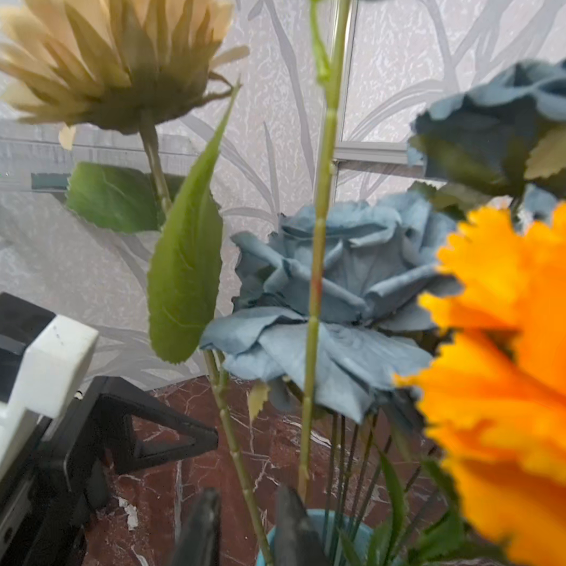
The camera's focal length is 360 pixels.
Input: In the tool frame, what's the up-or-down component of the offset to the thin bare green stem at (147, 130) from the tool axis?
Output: Jog 7.7cm up.
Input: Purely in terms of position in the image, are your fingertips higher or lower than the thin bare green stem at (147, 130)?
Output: In the image, the fingertips appear lower than the thin bare green stem at (147, 130).
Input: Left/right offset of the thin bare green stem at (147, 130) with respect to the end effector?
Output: 4.3cm left, roughly.
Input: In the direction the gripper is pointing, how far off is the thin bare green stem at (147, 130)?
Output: 10.6cm along the approach axis.
